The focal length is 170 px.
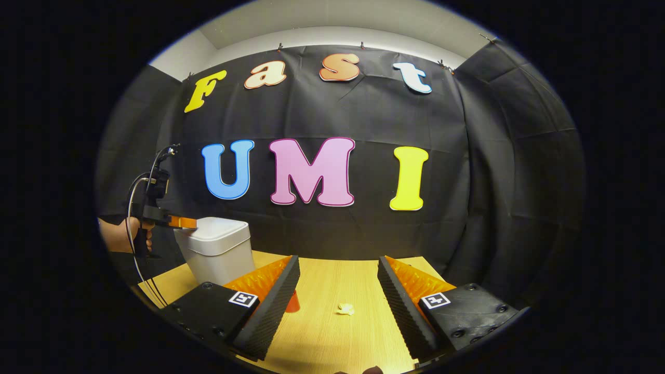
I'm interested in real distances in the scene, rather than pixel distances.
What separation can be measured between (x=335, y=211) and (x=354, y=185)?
0.459 ft

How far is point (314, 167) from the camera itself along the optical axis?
0.635 metres

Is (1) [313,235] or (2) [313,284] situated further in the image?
(1) [313,235]

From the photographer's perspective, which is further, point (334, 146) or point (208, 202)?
point (208, 202)

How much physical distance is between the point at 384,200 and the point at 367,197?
7.4cm

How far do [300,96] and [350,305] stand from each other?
94.6cm

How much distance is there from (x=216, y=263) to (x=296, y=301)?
24.5cm

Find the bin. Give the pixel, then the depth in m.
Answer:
[218, 251], 0.305 m

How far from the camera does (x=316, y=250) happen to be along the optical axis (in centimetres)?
72.2

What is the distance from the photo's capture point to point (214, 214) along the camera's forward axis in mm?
711

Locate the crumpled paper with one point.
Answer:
[345, 309]

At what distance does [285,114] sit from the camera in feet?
2.091

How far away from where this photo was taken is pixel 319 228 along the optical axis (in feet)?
2.259

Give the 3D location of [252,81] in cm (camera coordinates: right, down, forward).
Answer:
(-44.6, -68.7, 62.3)

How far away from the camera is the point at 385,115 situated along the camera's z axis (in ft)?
2.053

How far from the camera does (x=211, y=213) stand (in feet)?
2.323

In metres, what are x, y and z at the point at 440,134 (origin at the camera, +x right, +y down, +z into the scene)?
(0.507, -0.310, 0.624)

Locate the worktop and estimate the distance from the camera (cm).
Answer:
(332, 291), 48.6 cm

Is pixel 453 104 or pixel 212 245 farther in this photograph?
pixel 453 104

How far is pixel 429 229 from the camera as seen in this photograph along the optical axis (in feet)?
2.208
